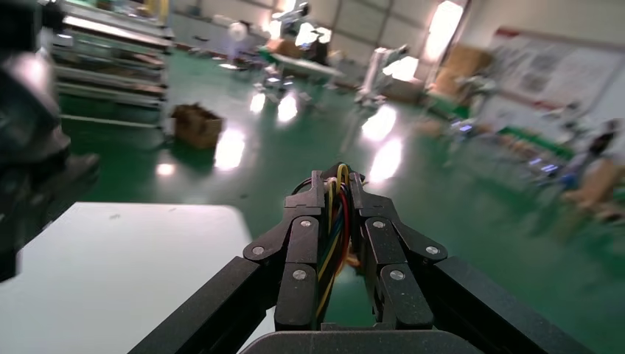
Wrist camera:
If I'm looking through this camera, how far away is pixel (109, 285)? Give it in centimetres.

66 centimetres

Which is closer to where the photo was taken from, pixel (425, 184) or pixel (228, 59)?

pixel (425, 184)

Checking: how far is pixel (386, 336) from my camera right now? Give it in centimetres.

6 centimetres

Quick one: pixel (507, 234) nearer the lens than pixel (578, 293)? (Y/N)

N

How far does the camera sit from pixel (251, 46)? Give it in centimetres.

589 centimetres

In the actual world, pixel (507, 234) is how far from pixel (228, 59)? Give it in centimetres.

529 centimetres

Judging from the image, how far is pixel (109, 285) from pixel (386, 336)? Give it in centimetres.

77 centimetres

